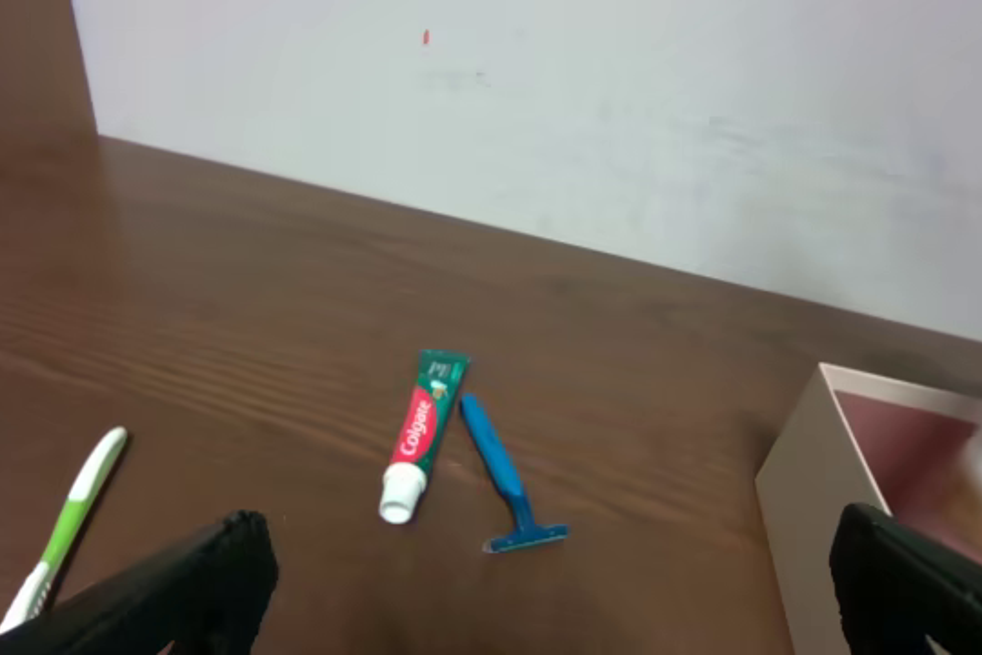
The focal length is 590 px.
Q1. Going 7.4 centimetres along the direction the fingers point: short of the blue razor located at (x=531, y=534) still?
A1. yes

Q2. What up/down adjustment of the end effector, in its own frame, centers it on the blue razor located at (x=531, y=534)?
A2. 14.8 centimetres down

